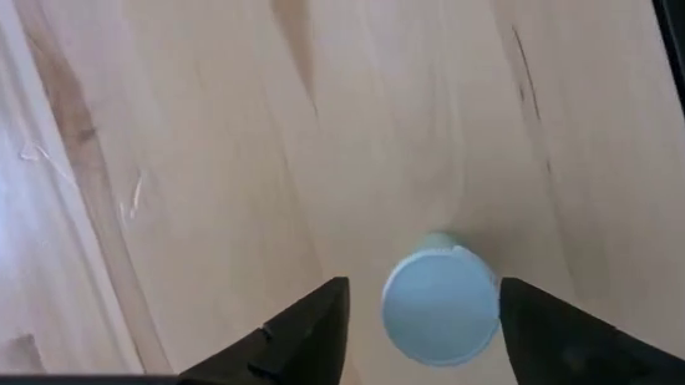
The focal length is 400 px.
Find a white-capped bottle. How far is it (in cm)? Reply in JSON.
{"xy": [439, 305], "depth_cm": 9.5}
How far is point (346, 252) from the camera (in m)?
0.15
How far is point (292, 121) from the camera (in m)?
0.15
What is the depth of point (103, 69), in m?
0.16
